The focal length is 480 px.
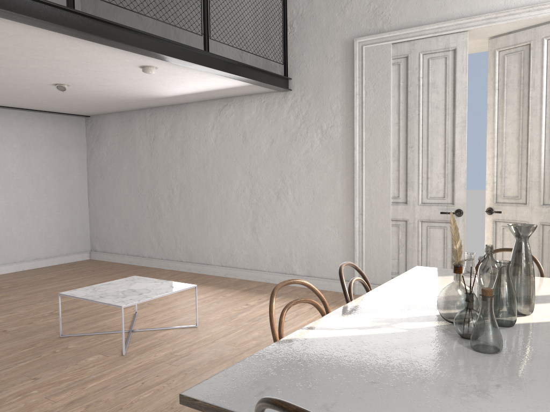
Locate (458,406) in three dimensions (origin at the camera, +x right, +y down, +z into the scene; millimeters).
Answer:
(473, 509, 1229)

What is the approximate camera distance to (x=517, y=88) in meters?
4.82

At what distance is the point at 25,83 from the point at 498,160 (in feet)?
17.1

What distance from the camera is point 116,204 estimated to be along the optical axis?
787cm

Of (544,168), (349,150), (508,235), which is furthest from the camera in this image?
(349,150)

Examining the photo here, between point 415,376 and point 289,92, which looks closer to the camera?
point 415,376

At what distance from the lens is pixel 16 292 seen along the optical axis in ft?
19.3

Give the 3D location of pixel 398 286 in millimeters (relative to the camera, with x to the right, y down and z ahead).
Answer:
(665, 414, 2571)

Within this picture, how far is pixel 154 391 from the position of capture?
3.10 metres

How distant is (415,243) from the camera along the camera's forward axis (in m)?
5.19

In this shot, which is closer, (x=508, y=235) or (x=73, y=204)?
(x=508, y=235)

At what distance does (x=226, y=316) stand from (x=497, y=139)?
3.37 meters

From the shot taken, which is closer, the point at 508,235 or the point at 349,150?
the point at 508,235

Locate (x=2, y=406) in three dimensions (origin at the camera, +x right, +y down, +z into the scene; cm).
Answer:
(-167, 120, 292)

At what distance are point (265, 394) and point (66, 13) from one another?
318 cm

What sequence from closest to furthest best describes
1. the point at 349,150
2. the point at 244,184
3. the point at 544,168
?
the point at 544,168
the point at 349,150
the point at 244,184

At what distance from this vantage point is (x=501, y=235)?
198 inches

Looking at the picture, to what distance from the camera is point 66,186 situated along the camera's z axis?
7931 millimetres

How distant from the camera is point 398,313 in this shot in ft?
6.82

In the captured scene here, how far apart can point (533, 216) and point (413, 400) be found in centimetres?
411

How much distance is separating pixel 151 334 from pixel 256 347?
1.01m

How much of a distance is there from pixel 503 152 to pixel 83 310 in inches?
185

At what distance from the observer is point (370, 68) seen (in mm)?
5324
